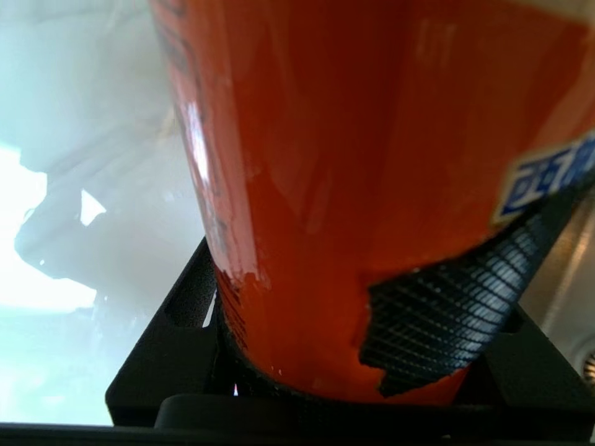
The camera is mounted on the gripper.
Question: how far apart the point at (61, 134) and the point at (1, 316)
Report lengths in metres.
Answer: 0.179m

Question: How far does the point at (1, 316) lie from the point of view of this shot in metres?
Answer: 0.367m

Question: How far off is the point at (26, 240) from whoever took this picture in metres?
Answer: 0.364m

Question: the depth at the point at (26, 185) in metres?
Answer: 0.359m

Question: Depth reading at the point at (61, 134) in metres?
Answer: 0.363m

Question: how far apart the point at (36, 205) and the point at (26, 185)
Report lengths in metres.
Answer: 0.020m

Question: Find the depth of the point at (90, 227). Report lengths in metres.
Answer: 0.385m

